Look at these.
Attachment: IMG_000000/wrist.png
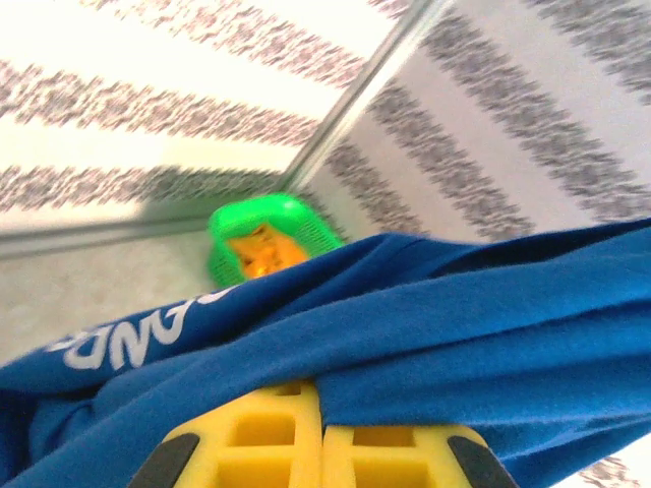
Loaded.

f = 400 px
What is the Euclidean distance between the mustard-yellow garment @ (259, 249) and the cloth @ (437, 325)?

65.4cm

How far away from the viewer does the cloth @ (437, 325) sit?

7.4cm

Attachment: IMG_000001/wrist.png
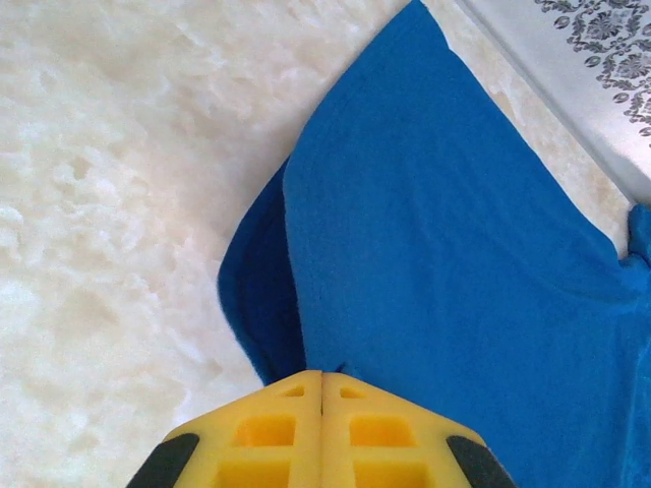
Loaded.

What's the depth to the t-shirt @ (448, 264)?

35.0cm

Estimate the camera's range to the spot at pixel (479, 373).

35.1cm

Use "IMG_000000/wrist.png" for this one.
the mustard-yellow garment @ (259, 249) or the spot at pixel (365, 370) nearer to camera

The spot at pixel (365, 370)

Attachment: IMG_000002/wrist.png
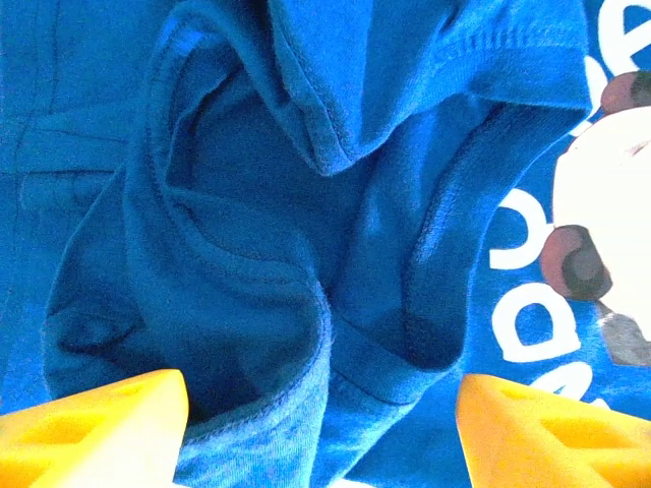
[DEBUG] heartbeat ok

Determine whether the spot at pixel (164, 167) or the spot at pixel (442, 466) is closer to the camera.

The spot at pixel (164, 167)

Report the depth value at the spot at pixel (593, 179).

14.0cm

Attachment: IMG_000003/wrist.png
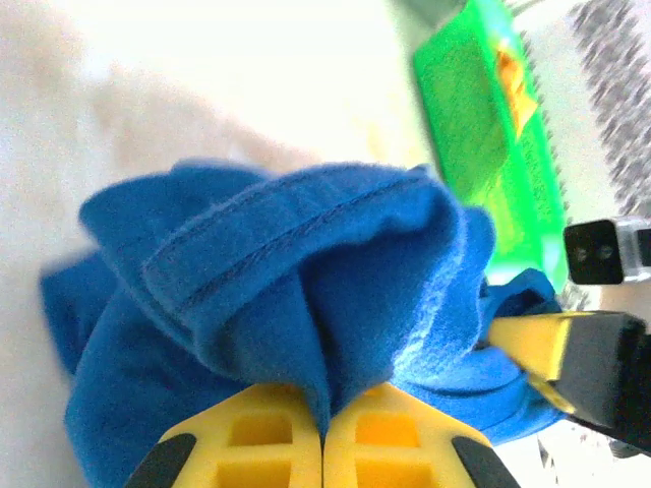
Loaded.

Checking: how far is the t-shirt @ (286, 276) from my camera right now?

7.0cm

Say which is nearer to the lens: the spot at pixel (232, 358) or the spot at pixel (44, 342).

The spot at pixel (232, 358)

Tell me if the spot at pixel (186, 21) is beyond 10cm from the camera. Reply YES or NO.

YES

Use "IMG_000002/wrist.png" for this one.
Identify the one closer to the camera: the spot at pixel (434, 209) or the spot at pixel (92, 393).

The spot at pixel (92, 393)

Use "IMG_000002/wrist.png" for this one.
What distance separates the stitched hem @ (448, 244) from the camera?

13.4cm

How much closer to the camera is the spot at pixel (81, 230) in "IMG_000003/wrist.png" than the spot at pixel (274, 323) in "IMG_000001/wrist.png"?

10.1cm

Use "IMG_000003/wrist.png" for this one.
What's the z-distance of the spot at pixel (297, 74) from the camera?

31.3cm

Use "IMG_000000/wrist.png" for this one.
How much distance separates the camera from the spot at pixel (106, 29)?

38.8cm

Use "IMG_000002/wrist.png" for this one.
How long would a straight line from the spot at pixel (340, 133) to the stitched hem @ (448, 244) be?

5.5cm

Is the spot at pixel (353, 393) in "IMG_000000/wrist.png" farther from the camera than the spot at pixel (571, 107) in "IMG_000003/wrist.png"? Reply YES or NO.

NO

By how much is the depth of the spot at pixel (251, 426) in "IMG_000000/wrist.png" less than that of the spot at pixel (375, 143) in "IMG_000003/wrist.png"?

31.9cm

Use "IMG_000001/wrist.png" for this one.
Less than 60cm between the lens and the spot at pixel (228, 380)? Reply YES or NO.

YES

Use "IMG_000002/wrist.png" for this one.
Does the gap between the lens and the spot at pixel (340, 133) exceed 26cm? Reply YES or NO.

NO

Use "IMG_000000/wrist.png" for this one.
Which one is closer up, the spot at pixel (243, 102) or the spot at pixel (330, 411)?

The spot at pixel (330, 411)

